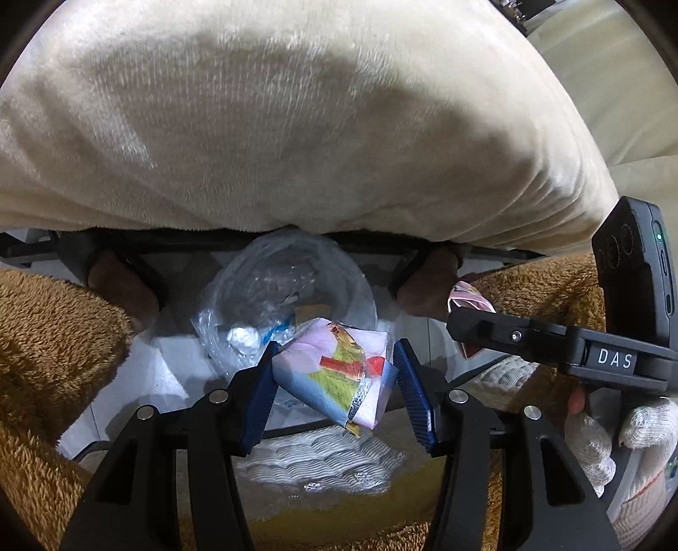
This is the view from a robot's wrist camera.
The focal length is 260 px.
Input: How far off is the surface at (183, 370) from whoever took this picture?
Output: 398 millimeters.
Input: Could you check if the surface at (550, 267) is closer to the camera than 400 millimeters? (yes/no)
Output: Yes.
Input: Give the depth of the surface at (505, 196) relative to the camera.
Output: 149 millimeters.
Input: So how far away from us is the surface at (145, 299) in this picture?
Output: 310 millimeters.
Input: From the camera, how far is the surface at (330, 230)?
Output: 206 millimeters.
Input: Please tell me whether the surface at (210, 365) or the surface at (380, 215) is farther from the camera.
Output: The surface at (210, 365).
